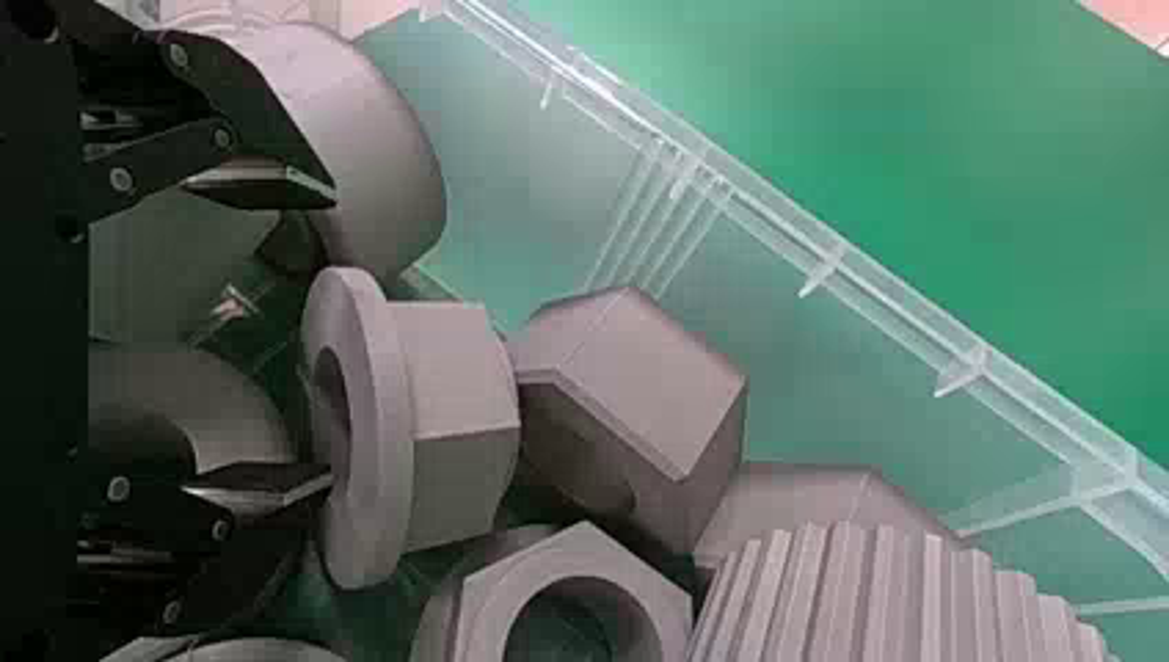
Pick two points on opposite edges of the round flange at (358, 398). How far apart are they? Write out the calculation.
Real size ≈ 9.3 cm
Endpoints: (348, 267), (374, 583)
Size in the image = √((374 − 348)² + (583 − 267)²) = 317 px
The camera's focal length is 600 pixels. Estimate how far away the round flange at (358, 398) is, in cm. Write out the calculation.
Depth = focal length × real size ÷ size in the image = 600 × 9.3 ÷ 317 = 17.6 cm
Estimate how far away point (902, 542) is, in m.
0.144
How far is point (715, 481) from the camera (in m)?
0.204
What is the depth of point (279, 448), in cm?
20.6
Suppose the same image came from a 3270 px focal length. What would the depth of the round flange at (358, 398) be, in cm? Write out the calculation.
Depth = focal length × real size ÷ size in the image = 3270 × 9.3 ÷ 317 = 95.9 cm
